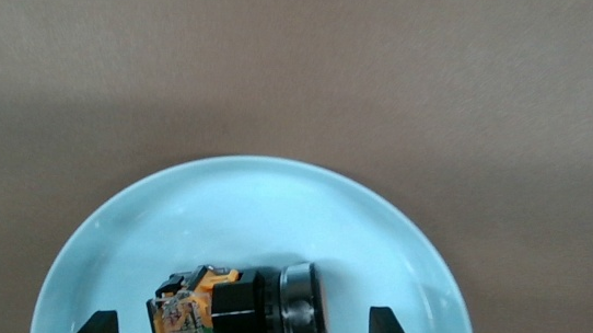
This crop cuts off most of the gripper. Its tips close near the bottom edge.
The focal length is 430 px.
How far must the jaws travel forward to reach the level of the light blue plate at pixel column 248, row 206 in centimetres? No need to be exact. 2
I want to know how far the orange switch at pixel column 232, row 322 is from the camera. Use centimetres. No need to be exact. 16
